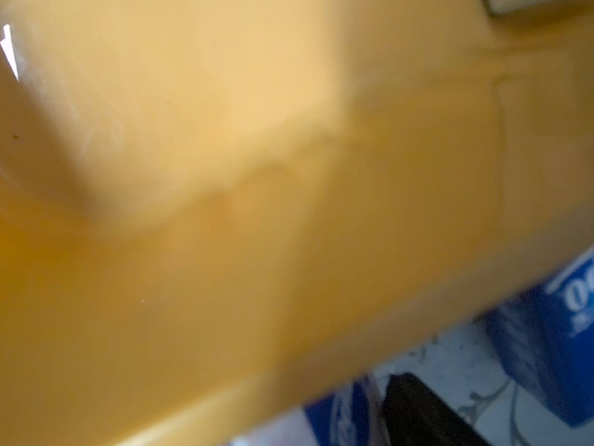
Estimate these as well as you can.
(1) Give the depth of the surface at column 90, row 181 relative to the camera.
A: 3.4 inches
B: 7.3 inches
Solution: A: 3.4 inches
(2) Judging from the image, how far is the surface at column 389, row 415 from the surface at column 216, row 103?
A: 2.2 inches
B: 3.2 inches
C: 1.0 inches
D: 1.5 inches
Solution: B: 3.2 inches
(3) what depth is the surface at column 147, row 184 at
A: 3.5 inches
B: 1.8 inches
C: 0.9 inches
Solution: A: 3.5 inches
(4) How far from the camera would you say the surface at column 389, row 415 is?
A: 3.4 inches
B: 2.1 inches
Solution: A: 3.4 inches
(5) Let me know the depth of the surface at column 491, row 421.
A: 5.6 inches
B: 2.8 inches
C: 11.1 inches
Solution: A: 5.6 inches
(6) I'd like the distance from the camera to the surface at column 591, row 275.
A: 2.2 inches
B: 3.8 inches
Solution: B: 3.8 inches
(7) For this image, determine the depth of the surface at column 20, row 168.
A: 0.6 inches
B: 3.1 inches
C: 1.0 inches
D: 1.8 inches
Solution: B: 3.1 inches
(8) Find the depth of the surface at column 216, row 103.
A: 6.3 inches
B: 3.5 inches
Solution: B: 3.5 inches
